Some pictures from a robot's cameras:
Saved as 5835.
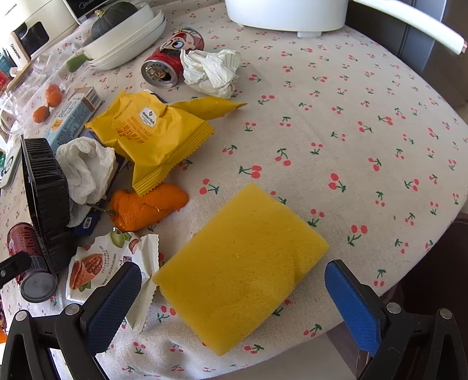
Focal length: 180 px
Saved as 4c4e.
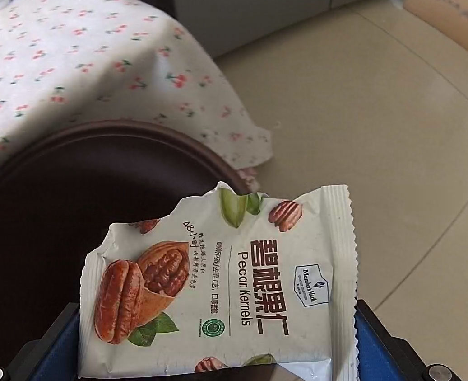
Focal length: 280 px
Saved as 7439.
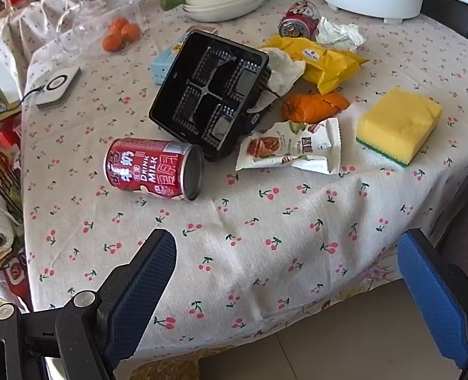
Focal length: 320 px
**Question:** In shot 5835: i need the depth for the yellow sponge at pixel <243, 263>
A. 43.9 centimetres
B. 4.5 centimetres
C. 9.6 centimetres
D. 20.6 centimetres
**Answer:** C. 9.6 centimetres

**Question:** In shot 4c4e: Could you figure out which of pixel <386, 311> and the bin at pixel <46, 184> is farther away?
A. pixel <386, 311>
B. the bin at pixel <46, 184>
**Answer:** A. pixel <386, 311>

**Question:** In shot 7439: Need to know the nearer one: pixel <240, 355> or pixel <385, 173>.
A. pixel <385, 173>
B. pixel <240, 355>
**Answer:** A. pixel <385, 173>

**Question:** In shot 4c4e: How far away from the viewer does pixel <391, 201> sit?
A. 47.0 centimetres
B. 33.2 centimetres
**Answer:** A. 47.0 centimetres

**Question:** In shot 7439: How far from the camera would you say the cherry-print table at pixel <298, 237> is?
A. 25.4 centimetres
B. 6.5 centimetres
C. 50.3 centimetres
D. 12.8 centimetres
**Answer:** A. 25.4 centimetres

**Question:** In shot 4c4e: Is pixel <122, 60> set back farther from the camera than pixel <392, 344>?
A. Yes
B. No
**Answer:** A. Yes

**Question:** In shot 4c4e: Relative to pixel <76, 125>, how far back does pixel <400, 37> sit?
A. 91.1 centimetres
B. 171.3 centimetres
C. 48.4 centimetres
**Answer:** C. 48.4 centimetres

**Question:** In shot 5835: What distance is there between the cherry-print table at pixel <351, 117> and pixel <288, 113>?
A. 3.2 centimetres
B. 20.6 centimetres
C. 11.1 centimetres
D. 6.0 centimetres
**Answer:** D. 6.0 centimetres

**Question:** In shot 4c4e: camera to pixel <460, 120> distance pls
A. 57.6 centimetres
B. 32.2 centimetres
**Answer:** A. 57.6 centimetres

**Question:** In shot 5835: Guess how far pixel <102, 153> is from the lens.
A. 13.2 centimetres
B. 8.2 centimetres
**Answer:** A. 13.2 centimetres

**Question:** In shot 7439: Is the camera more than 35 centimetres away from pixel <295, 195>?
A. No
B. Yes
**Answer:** A. No

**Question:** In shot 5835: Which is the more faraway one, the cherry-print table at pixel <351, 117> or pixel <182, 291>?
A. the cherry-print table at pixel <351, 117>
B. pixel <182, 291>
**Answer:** A. the cherry-print table at pixel <351, 117>

